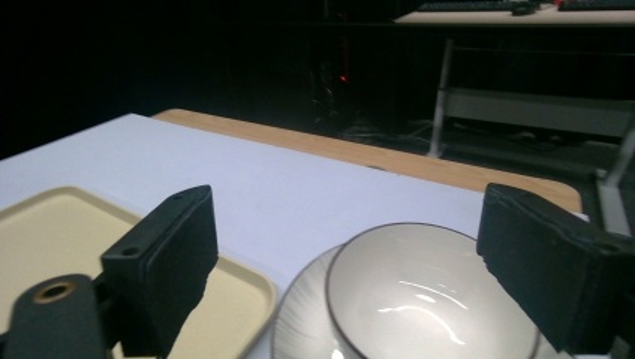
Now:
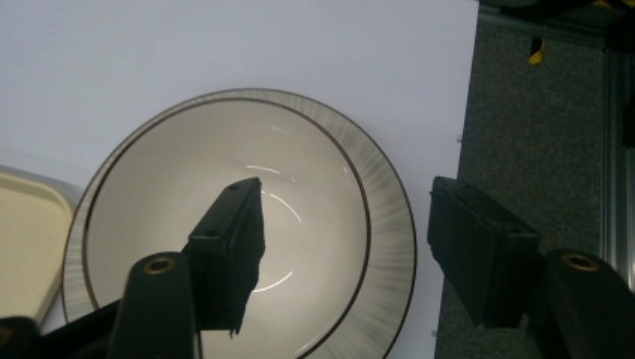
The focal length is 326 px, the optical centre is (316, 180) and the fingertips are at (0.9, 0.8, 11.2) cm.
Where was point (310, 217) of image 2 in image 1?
[465, 335]
